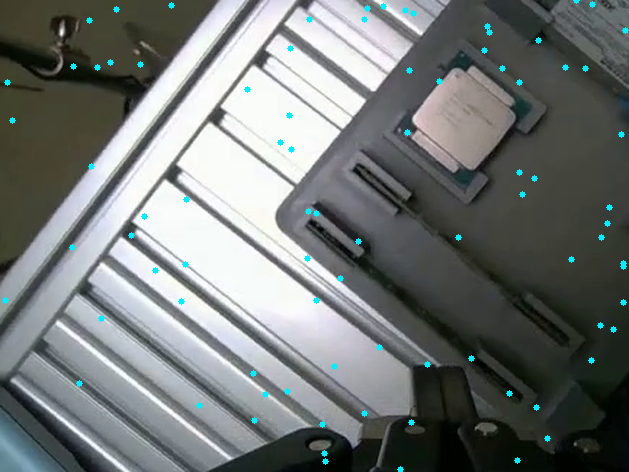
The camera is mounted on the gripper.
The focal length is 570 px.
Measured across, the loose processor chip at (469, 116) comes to 42 mm.
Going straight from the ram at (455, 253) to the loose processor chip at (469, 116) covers 69 mm.
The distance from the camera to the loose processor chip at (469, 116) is 289 mm.
